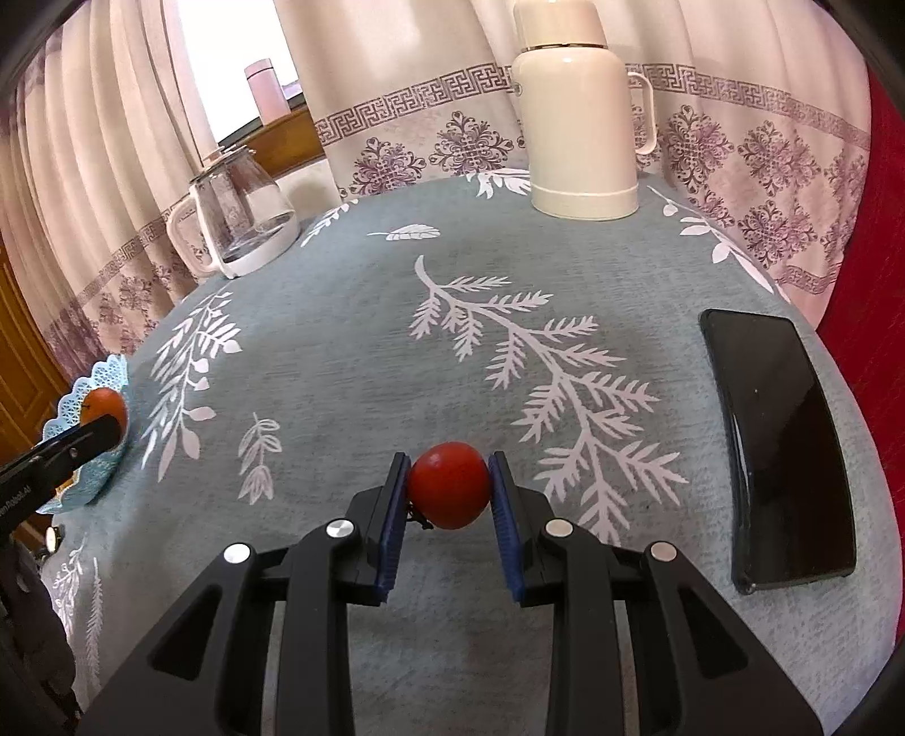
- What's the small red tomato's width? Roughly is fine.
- 3 centimeters.
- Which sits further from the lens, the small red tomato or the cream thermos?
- The cream thermos.
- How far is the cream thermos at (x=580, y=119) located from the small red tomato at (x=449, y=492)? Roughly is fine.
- 32 centimeters.
